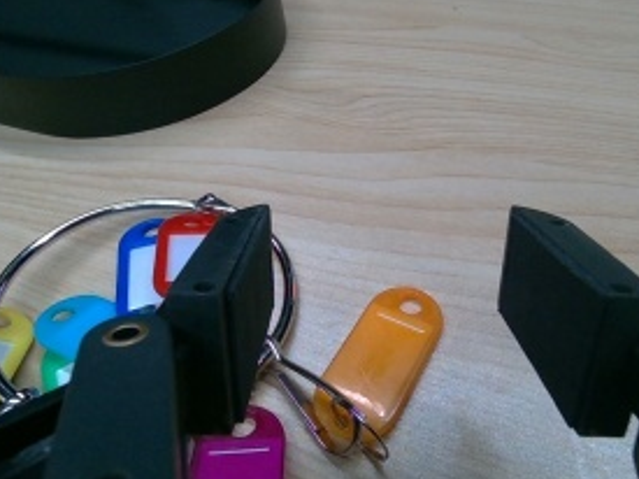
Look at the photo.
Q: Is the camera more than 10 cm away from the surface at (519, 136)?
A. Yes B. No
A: A
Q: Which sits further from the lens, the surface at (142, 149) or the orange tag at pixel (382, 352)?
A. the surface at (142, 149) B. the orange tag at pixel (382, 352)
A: A
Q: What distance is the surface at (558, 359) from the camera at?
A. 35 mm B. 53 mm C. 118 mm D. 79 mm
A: D
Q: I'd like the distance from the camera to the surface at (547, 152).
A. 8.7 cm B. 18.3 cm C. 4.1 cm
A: B
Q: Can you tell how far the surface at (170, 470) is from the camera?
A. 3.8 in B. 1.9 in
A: B
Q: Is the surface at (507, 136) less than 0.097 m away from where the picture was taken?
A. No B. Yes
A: A
